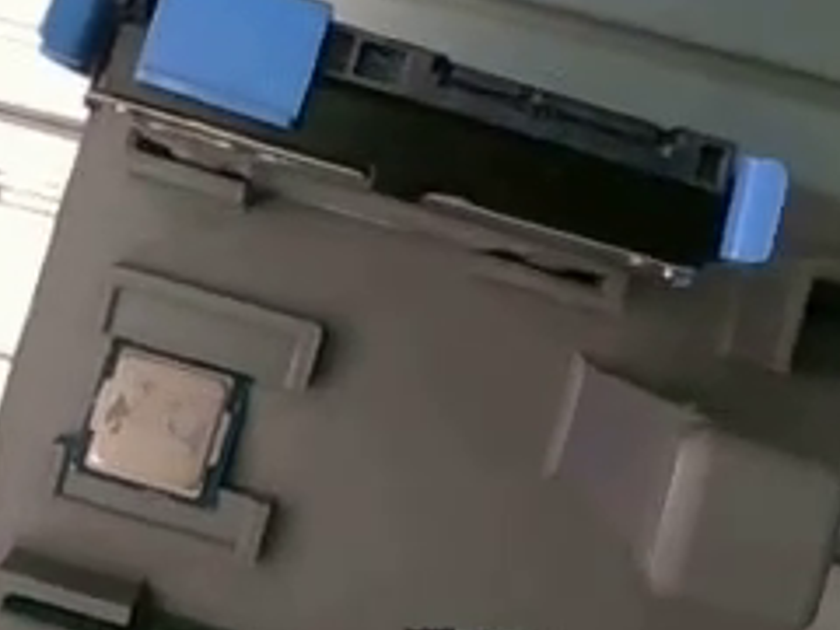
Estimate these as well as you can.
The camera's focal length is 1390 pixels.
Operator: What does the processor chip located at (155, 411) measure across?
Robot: around 3.6 cm
